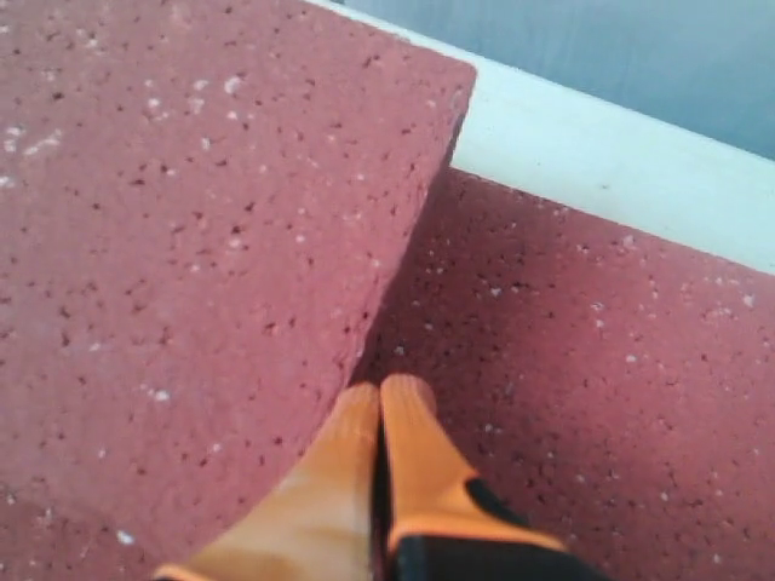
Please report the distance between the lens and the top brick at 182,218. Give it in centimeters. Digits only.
12.5
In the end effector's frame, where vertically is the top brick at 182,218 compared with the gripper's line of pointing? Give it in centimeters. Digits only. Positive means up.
3.7
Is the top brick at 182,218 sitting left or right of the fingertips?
left
